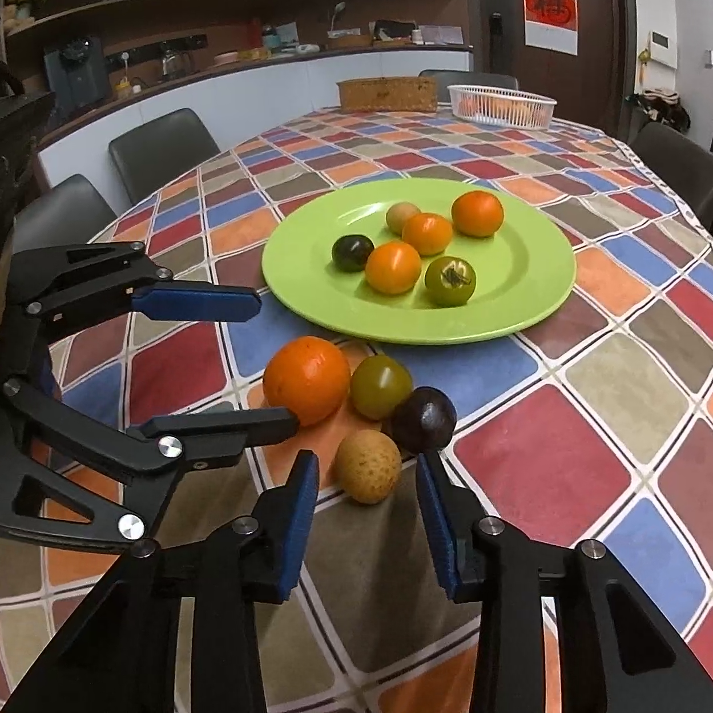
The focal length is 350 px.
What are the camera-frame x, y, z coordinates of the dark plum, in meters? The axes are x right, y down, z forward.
[0.022, 0.021, 0.134]
